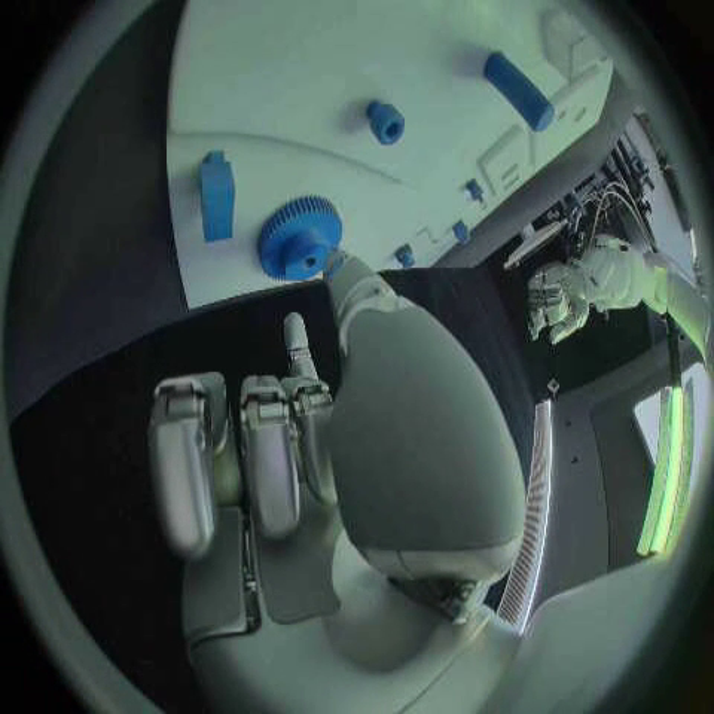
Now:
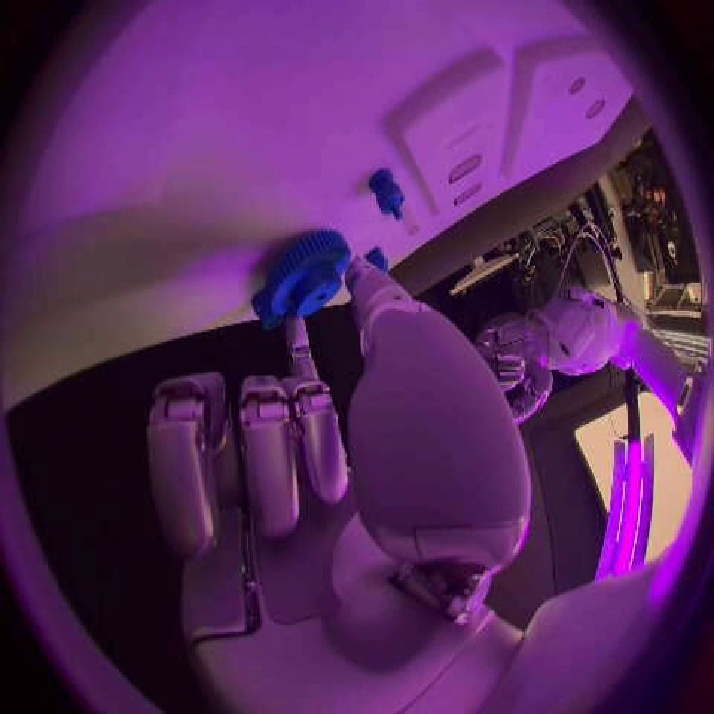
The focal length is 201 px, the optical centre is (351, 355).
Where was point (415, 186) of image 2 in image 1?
[485, 184]
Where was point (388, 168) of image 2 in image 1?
[475, 178]
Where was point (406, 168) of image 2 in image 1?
[482, 177]
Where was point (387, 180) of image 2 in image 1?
[474, 184]
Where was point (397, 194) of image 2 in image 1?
[480, 190]
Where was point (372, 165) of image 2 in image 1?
[469, 178]
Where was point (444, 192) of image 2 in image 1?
[499, 184]
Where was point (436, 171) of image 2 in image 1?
[495, 175]
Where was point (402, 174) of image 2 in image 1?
[480, 180]
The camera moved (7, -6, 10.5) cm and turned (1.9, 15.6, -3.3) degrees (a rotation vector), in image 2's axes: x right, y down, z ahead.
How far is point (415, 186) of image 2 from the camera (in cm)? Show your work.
Match in image 1: (485, 184)
Lens distortion: too large to triangulate
Depth by eye ≈ 10.2 cm
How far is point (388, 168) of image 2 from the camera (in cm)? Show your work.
Match in image 1: (475, 178)
Lens distortion: too large to triangulate
Depth by eye ≈ 8.2 cm
